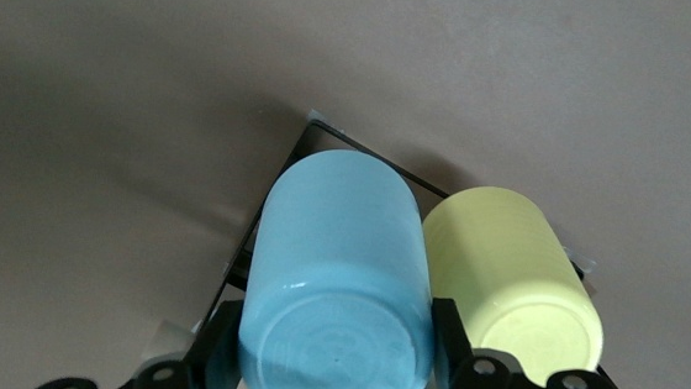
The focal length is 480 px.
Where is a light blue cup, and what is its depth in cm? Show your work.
Position in the image: (335, 308)
Edge pixels: (247, 290), (428, 290)
Span in the image = 428 - 247 = 181 px
Real span ≈ 5.4 cm
Depth = focal length * real span / span in the image = 480 * 5.4 / 181 = 14.3 cm
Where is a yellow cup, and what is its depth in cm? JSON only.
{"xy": [513, 283], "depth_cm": 19.5}
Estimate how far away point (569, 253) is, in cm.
35.2
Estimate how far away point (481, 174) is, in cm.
33.6
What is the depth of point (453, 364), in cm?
11.8
